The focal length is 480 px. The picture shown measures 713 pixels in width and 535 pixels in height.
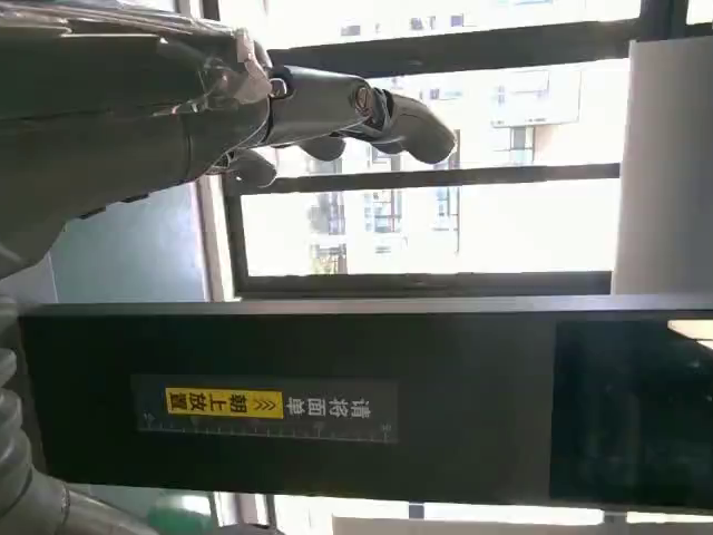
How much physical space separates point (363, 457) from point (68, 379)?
0.755 feet

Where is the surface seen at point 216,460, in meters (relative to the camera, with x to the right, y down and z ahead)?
(-0.101, 0.139, 0.338)

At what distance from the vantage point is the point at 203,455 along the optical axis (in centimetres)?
33.9

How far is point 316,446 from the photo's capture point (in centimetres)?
32.1

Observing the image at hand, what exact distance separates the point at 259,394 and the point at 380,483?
0.10 m

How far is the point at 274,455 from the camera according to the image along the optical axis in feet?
1.08

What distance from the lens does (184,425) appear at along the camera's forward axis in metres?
0.34

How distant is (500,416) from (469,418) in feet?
0.06

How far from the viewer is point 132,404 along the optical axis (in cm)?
34.6

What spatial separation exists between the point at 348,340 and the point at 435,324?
0.06m

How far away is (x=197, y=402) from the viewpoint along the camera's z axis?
0.34 m

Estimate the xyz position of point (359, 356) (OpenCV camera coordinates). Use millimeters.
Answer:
(1, 57, 309)

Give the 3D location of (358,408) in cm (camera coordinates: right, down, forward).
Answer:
(0.1, 9.2, 31.3)

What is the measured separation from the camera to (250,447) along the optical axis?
0.33 m

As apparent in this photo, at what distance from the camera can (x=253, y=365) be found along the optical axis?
32.4 centimetres

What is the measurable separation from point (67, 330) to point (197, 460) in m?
0.14

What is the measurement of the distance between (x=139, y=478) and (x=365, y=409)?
0.19m

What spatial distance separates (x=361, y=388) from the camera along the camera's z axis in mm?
311
